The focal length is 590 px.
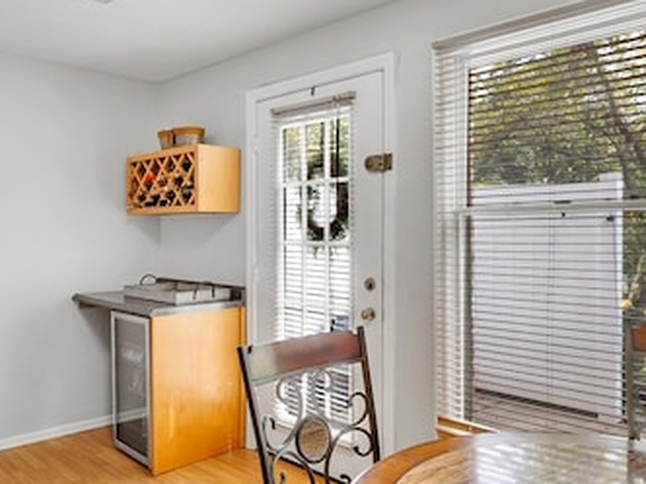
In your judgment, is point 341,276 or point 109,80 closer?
point 341,276

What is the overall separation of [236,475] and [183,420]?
42 cm

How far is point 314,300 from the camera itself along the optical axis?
3.17 metres

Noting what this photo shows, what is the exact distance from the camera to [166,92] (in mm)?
4160

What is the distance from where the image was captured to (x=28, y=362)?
354 centimetres

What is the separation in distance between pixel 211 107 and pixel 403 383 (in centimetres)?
214

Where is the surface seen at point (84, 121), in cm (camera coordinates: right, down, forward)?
(-159, -80, 380)

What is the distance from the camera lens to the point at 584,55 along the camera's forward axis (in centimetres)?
222

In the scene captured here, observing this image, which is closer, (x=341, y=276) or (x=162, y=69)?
(x=341, y=276)

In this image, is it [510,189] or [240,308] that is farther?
[240,308]

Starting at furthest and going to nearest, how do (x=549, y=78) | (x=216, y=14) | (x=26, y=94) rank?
(x=26, y=94) > (x=216, y=14) > (x=549, y=78)

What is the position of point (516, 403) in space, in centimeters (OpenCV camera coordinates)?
(76, 64, 239)

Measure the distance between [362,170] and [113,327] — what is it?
177 cm

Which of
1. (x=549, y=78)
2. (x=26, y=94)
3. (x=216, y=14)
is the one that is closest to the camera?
(x=549, y=78)

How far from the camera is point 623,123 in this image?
2120mm

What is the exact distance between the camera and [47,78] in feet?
11.8

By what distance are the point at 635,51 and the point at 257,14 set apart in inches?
66.0

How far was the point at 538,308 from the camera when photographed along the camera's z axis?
92.1 inches

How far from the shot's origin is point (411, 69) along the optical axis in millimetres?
2716

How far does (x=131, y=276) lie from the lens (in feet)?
13.4

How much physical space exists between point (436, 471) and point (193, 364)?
7.30 ft

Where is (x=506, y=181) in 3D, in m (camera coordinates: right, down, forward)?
(0.73, -0.24, 2.41)

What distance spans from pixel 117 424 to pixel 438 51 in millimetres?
2780
